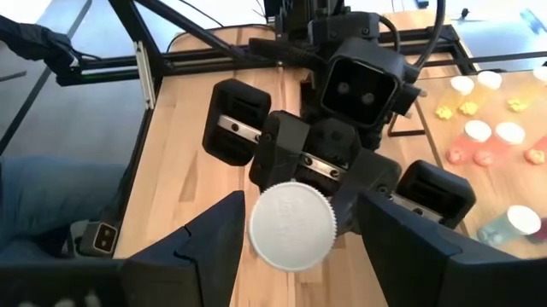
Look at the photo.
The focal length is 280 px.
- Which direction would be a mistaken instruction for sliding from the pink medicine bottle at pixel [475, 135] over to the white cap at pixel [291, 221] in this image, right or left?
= right
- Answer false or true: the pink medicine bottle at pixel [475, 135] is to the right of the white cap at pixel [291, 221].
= true
